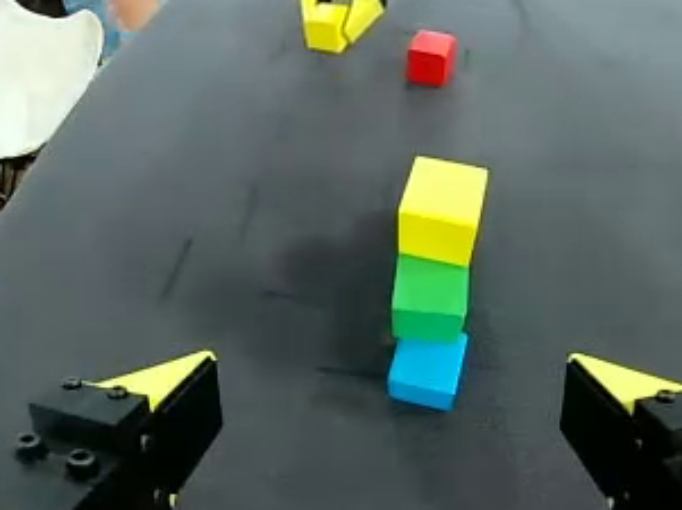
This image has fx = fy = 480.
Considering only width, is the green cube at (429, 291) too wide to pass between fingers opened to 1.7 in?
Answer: No
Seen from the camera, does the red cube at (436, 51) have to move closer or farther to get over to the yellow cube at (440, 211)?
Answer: closer
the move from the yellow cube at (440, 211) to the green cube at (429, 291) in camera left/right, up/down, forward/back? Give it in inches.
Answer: left by 0.1, then down by 1.3, then forward by 0.4
